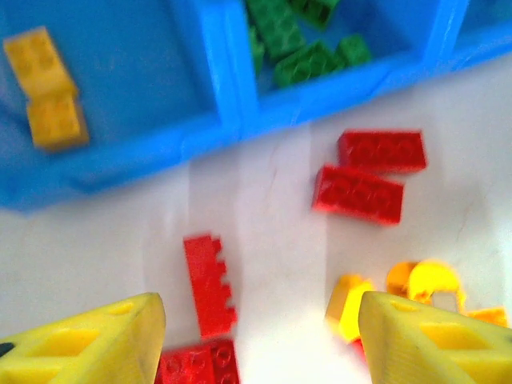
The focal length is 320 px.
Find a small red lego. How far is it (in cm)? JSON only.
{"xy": [216, 318], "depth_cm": 19.4}
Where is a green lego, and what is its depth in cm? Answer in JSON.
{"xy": [273, 16], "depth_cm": 26.0}
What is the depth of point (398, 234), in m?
0.250
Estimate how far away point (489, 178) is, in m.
0.271
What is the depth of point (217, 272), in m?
0.200
